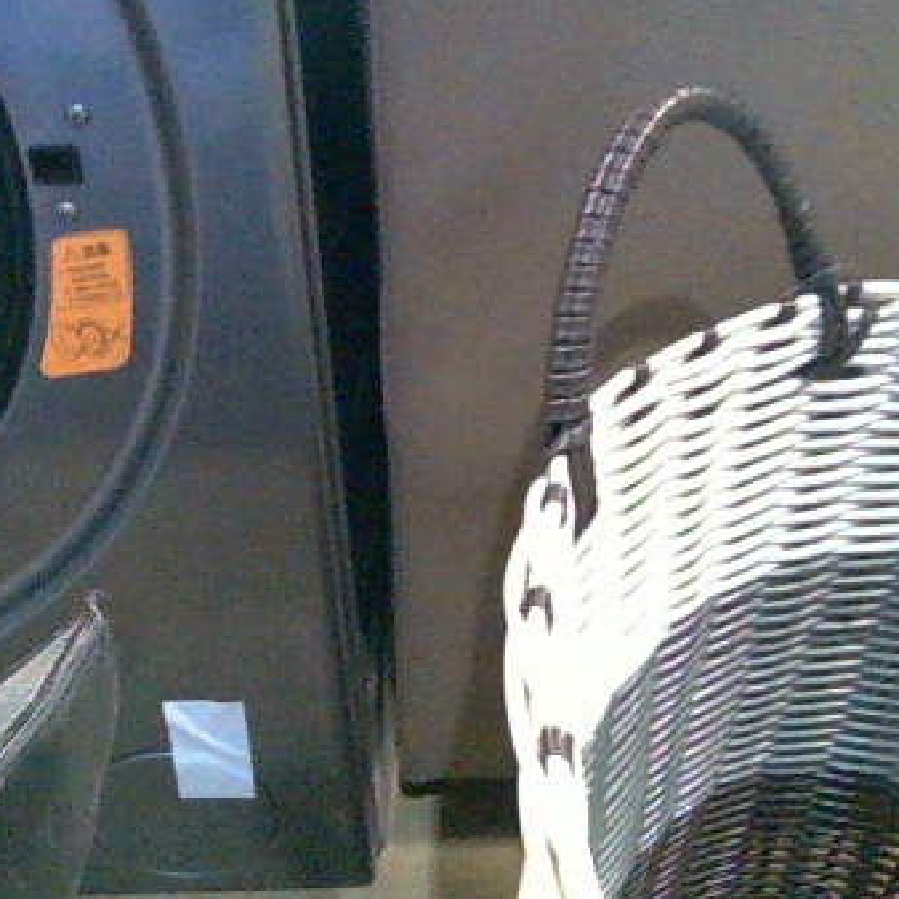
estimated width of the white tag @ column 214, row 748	4.2 centimetres
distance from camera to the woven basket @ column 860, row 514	41.5 centimetres
